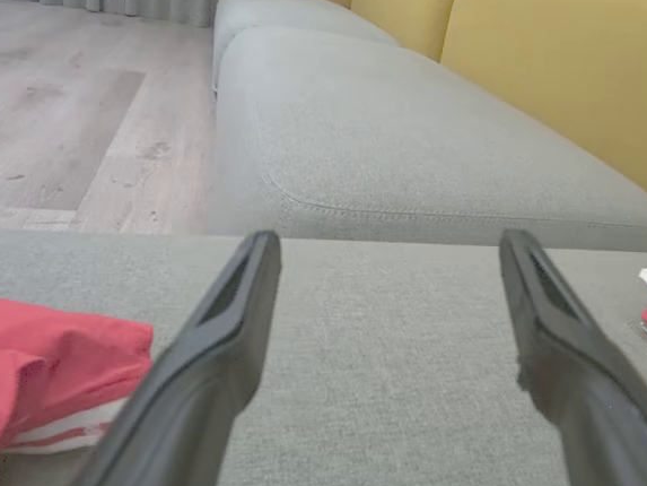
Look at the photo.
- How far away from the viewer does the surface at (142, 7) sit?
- 3273 mm.
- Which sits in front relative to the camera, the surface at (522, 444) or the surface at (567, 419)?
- The surface at (567, 419).
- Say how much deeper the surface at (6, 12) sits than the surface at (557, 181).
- 2168 mm.
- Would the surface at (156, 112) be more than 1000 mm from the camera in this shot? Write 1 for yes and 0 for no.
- 1
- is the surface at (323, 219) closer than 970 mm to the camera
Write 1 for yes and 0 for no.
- 1
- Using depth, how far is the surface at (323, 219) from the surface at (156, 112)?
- 1365 mm.
